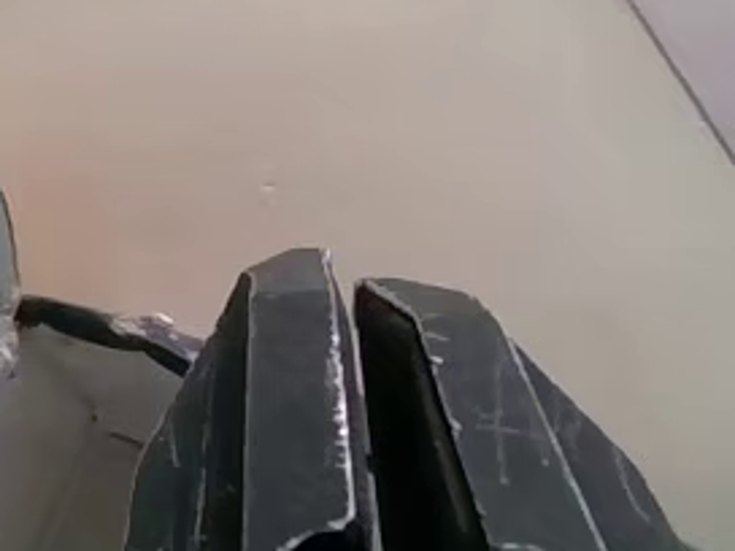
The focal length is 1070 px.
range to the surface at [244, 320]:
8.2 cm.
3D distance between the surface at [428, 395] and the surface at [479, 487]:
1.0 cm.
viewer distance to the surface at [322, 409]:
7.3 cm.
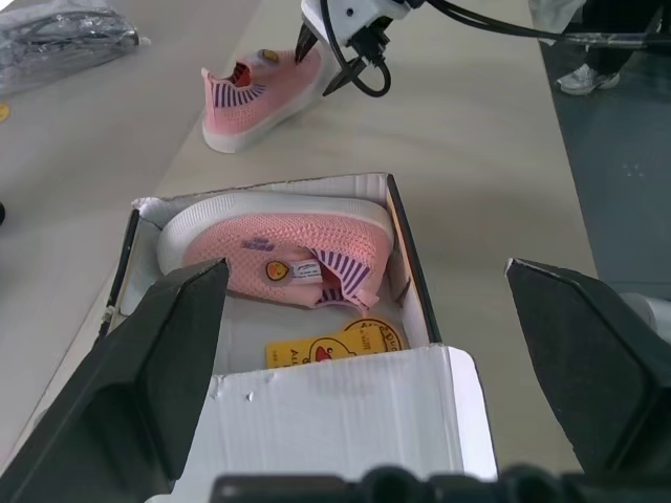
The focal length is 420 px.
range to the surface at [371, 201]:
28.5 cm.
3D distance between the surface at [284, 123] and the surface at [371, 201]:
18.0 cm.
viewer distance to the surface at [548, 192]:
35.0 cm.
